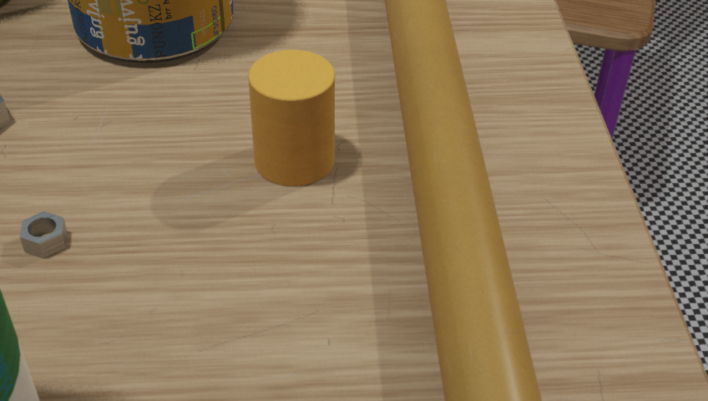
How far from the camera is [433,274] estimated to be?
27.2 centimetres

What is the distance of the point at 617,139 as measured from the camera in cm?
184.8

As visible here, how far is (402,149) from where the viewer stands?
341 millimetres

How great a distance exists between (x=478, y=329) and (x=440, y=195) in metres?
0.054

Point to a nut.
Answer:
(41, 227)

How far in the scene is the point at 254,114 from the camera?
314 millimetres

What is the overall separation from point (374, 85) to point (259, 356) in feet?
0.449

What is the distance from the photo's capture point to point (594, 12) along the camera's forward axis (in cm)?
132.3

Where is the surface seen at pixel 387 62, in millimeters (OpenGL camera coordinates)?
(14, 56, -381)

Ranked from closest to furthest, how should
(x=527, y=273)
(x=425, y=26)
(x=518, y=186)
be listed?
1. (x=527, y=273)
2. (x=518, y=186)
3. (x=425, y=26)

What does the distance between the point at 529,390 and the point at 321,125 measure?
0.118 metres

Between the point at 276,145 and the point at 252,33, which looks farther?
the point at 252,33

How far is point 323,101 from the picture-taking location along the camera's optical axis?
12.08 inches

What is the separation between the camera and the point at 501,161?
33.8 centimetres

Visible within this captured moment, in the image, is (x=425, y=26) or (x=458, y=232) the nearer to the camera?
(x=458, y=232)

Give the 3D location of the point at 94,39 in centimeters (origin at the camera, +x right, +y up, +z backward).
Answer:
(-10.2, 6.3, -37.2)

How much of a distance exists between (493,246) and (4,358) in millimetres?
136

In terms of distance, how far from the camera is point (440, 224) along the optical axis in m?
0.281
